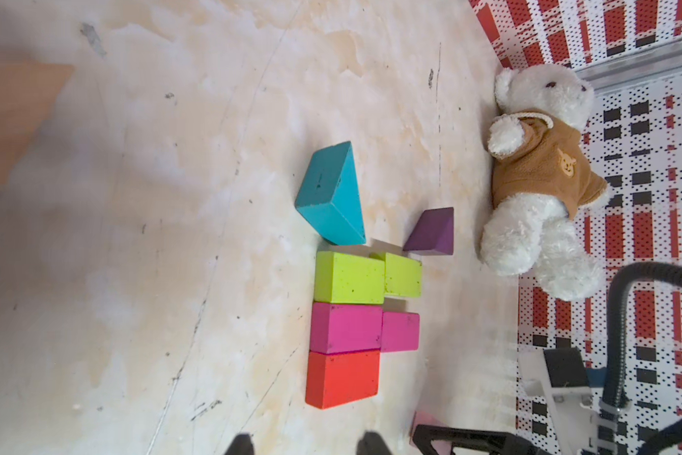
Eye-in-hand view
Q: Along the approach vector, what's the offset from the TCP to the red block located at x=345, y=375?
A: 10.0 cm
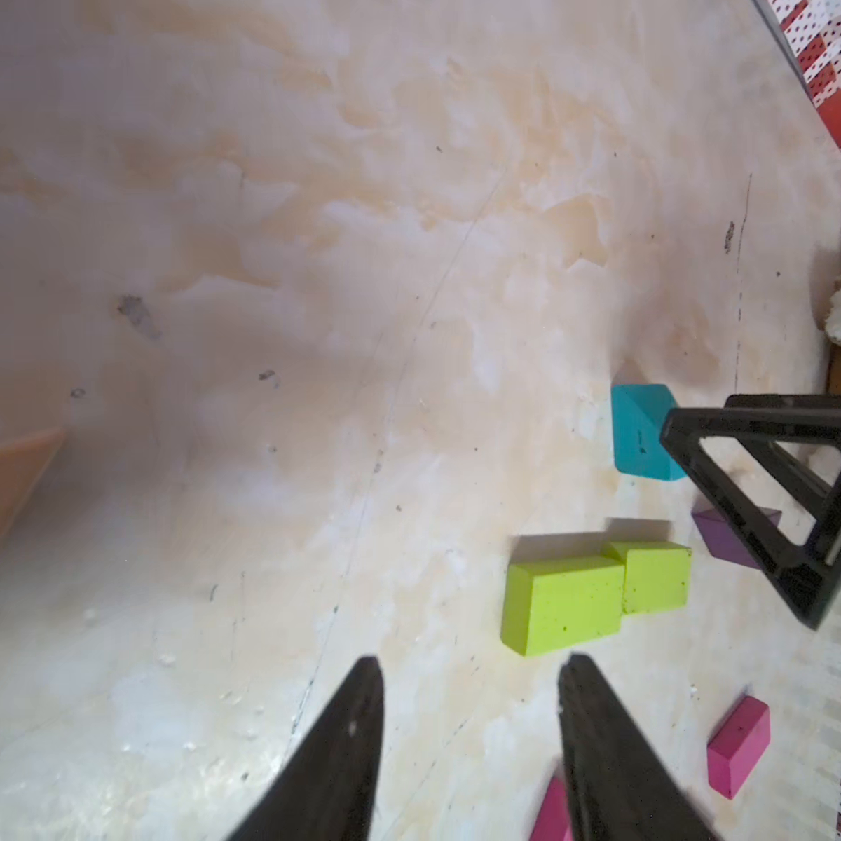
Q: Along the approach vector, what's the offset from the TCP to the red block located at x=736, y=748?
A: 11.7 cm
